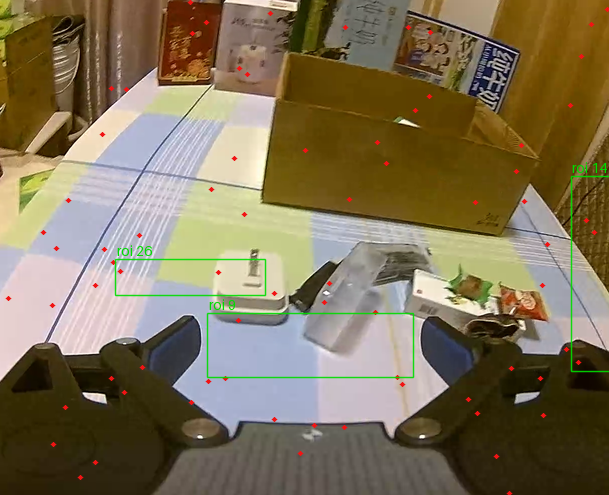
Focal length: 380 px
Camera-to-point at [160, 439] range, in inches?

2.2

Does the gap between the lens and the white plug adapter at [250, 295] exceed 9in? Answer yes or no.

Yes

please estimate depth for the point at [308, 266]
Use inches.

14.9

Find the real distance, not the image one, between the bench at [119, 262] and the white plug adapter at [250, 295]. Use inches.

5.5

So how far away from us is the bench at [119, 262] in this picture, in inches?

12.9

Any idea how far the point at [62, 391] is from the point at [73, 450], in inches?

0.8

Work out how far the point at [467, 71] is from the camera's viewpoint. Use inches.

27.1

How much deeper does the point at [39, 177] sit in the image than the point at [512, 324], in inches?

14.7

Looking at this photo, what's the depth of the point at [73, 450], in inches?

1.9

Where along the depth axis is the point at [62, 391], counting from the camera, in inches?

2.5

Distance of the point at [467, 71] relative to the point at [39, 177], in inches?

37.8

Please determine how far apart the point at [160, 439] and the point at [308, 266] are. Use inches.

12.8

